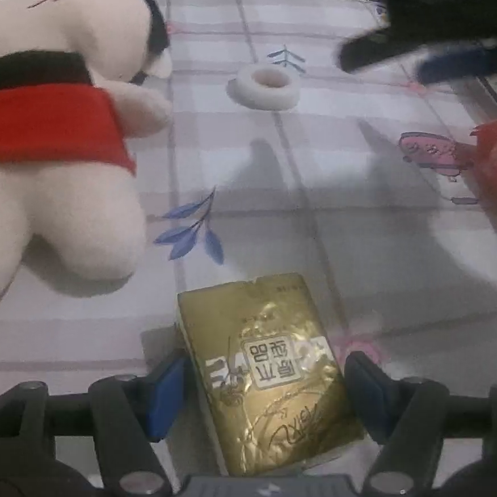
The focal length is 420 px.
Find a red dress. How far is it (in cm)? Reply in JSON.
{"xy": [47, 120], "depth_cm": 15.1}
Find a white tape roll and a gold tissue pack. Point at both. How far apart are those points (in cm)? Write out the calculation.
White tape roll: pixel (262, 87), depth: about 27.7 cm
Gold tissue pack: pixel (278, 409), depth: about 12.6 cm
Difference in the image plane: about 16.9 cm
Depth difference = 27.7 - 12.6 = 15.1 cm
Total distance = sqrt(difference in the image plane^2 + depth difference^2) = sqrt(16.9^2 + 15.1^2) = 22.7 cm
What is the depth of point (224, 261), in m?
0.203
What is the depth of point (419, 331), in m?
0.197
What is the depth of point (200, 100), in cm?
27.6
